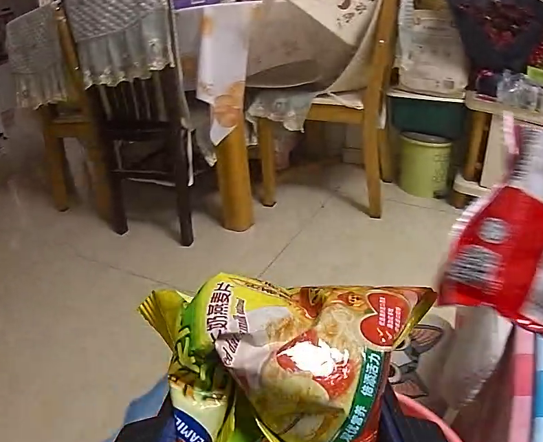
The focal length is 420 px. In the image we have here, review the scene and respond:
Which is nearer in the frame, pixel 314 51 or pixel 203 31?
pixel 203 31

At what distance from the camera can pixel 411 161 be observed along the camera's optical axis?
1621 mm

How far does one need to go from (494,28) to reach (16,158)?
299.5 cm

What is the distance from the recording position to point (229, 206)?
4.815ft

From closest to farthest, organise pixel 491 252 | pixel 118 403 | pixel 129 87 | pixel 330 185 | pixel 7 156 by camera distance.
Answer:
pixel 491 252, pixel 118 403, pixel 129 87, pixel 330 185, pixel 7 156

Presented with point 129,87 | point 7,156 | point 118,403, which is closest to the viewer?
point 118,403

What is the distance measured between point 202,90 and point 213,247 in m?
0.531

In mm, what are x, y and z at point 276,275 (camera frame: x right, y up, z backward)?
(15, -162, -1255)

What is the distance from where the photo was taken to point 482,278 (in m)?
0.110

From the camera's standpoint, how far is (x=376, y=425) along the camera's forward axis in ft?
0.293

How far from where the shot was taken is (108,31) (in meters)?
1.067

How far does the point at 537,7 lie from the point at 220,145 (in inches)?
51.00

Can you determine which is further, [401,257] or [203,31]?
[401,257]

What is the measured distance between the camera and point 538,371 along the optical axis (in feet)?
1.034

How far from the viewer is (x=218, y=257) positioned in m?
1.361

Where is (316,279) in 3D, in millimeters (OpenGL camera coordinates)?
(132, -169, -1227)

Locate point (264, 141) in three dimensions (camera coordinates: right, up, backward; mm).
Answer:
(-25, 291, -1530)

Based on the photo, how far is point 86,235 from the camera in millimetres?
1568

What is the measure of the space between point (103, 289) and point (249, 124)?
76.1cm

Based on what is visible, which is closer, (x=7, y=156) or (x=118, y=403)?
(x=118, y=403)

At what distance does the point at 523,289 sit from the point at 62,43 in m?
1.516

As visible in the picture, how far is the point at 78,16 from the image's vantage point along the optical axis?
109.2 cm

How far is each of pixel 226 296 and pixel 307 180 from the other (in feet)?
5.729
